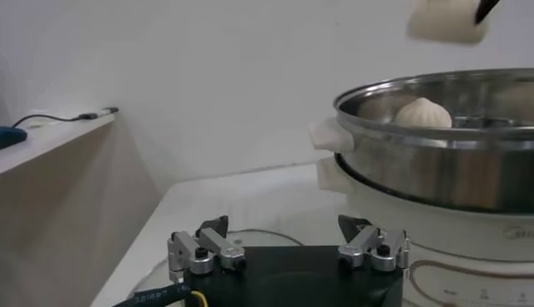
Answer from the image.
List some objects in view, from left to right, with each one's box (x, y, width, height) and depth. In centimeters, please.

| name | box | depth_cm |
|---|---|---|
| blue object | [0, 127, 28, 22] | 45.4 |
| white electric cooker | [317, 158, 217, 149] | 25.4 |
| stainless steel steamer pot | [334, 68, 200, 145] | 21.0 |

